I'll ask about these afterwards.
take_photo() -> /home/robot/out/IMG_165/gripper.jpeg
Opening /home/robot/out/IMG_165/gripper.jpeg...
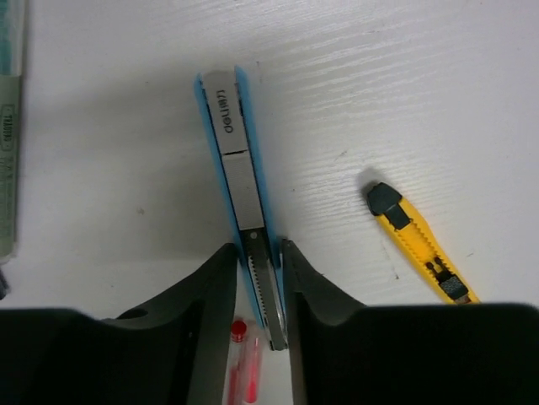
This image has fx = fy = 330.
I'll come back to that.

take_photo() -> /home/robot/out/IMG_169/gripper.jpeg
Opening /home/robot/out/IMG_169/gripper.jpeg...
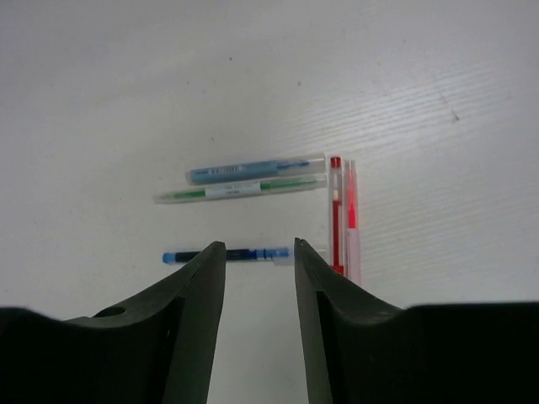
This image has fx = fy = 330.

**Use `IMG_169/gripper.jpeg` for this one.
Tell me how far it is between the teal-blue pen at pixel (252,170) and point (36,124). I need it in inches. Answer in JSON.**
{"estimate_in": 9.5}

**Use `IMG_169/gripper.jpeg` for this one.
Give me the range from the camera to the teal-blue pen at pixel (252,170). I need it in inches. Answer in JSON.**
{"estimate_in": 10.6}

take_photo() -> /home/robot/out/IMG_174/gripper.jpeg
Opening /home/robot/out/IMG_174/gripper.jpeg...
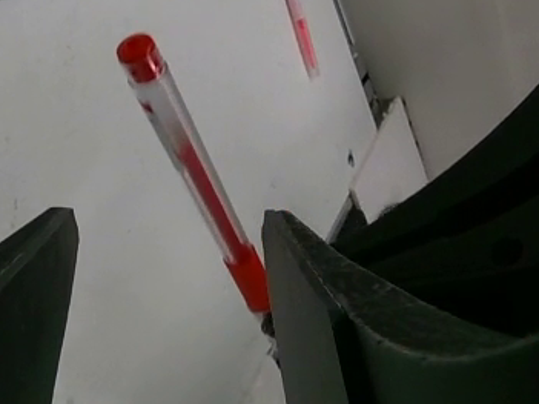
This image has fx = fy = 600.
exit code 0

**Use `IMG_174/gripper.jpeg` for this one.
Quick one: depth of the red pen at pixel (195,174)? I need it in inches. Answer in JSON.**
{"estimate_in": 6.3}

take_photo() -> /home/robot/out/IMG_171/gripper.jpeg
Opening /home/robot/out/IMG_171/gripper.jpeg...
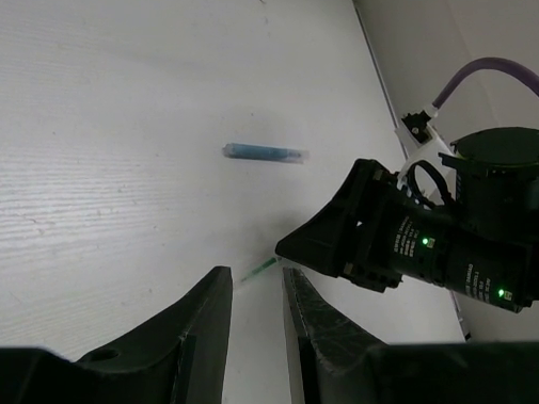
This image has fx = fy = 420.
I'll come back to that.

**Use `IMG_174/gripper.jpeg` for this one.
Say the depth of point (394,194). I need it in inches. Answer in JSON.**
{"estimate_in": 26.7}

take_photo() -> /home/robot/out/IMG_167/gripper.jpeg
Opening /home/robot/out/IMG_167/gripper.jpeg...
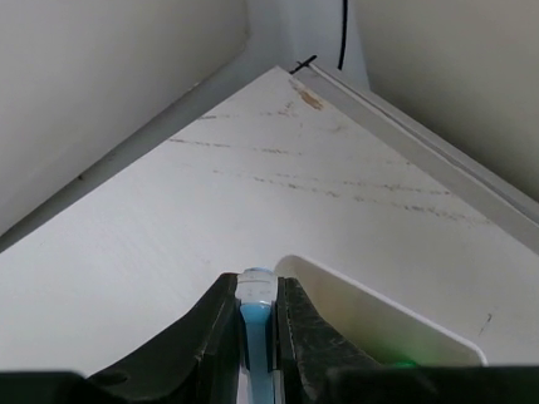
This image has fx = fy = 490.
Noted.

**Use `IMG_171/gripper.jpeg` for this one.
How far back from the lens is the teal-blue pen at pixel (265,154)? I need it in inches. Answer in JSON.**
{"estimate_in": 17.5}

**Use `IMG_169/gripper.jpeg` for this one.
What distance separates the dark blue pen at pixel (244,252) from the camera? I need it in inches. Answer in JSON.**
{"estimate_in": 10.7}

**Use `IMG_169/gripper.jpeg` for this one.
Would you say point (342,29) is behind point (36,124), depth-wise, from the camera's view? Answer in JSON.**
{"estimate": false}

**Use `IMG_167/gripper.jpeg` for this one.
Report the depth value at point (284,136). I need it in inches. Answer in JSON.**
{"estimate_in": 17.0}

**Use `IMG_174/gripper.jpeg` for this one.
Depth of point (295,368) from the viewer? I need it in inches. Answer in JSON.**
{"estimate_in": 4.3}

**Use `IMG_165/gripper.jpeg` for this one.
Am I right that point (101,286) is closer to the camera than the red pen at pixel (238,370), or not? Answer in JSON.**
{"estimate": true}

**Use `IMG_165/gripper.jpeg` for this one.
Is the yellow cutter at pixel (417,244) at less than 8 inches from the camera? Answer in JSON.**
{"estimate": true}

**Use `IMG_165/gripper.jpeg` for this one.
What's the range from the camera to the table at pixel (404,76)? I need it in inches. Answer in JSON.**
{"estimate_in": 4.8}

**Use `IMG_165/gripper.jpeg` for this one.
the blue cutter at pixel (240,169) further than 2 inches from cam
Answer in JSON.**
{"estimate": true}

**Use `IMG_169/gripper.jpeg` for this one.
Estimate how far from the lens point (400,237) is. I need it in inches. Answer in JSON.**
{"estimate_in": 9.8}

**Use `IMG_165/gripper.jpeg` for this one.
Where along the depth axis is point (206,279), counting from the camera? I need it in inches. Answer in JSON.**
{"estimate_in": 3.8}

